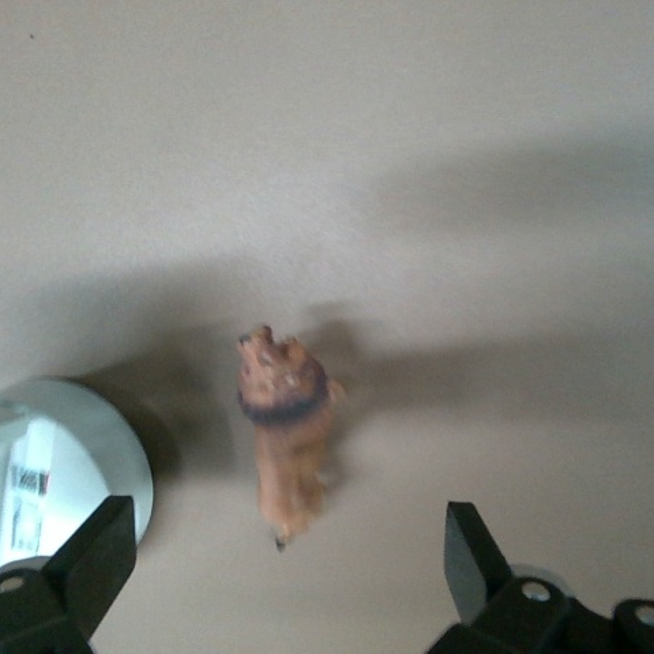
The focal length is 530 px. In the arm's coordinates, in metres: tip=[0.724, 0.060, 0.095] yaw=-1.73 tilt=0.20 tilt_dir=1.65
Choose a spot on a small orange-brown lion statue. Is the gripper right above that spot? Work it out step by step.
Small orange-brown lion statue: at (284, 435)
Spot straight below the gripper: (344, 428)
Error right in the picture ≈ -0.011 m
Error up in the picture ≈ 0.019 m
Picture right, in the arm's axes = (cos(yaw), sin(yaw)) = (cos(-1.73), sin(-1.73)) = (-0.159, -0.987)
Picture up, in the arm's axes = (-sin(yaw), cos(yaw)) = (0.987, -0.159)
Move = error right * picture right + error up * picture up = -0.011 * (-0.159, -0.987) + 0.019 * (0.987, -0.159) = (0.021, 0.008) m
Target = tip + move = (0.724, 0.060) + (0.021, 0.008) = (0.745, 0.068) m
Distance to move = sqrt(0.021^2 + 0.008^2) = 0.022 m
Lined up (within 0.02 m)? 0.022 >= 0.02, so no
